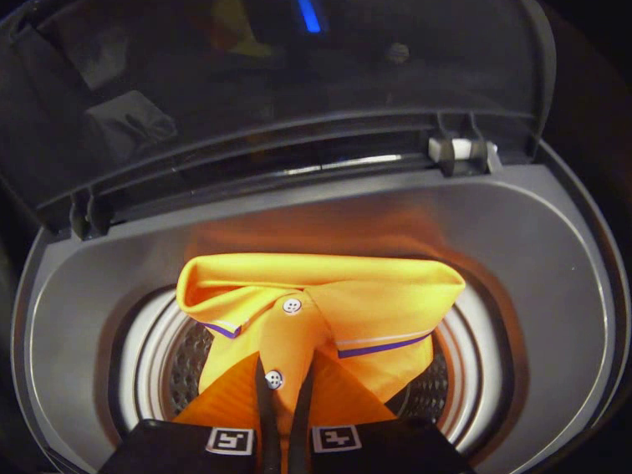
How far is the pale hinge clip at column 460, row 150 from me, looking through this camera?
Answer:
128 mm
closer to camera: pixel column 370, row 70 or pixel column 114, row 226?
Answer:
Pixel column 370, row 70
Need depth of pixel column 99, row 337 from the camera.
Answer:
150 mm
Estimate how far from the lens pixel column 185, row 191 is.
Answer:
145 mm
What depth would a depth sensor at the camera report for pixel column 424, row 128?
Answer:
127 mm
